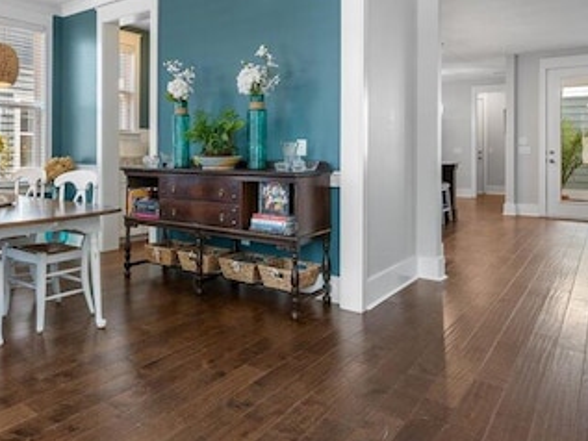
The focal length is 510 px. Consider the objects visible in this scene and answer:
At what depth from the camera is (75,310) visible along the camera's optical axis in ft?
10.7

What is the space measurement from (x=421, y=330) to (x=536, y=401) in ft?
2.78

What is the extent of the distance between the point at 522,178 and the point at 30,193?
311 inches

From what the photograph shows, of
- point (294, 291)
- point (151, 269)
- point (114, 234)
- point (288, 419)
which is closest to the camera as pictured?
point (288, 419)

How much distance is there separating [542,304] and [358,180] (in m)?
1.56

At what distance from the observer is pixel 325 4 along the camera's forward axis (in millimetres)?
3555

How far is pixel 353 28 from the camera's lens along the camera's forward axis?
3401 mm

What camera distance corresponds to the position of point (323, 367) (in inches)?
105

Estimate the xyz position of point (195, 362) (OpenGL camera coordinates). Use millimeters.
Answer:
(-510, -699, -2597)

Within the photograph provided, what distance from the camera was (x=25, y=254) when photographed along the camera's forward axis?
113 inches

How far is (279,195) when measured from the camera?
3.44 metres

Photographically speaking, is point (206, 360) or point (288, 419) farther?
point (206, 360)

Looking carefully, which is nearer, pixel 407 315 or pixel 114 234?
pixel 407 315

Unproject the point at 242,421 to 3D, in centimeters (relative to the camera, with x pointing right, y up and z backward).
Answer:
(-23, -77, -210)

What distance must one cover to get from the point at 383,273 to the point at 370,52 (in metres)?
1.56

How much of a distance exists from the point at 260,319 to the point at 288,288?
1.00 feet

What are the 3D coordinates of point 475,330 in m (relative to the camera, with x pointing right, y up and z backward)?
(1.00, -0.61, -3.36)

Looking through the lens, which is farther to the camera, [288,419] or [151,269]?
[151,269]

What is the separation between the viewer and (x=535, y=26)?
7.08m

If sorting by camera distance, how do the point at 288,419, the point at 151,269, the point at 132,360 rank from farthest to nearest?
the point at 151,269 → the point at 132,360 → the point at 288,419

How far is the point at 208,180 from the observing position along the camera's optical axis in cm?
363

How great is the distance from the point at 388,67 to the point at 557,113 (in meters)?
6.06

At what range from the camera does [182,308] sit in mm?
3417
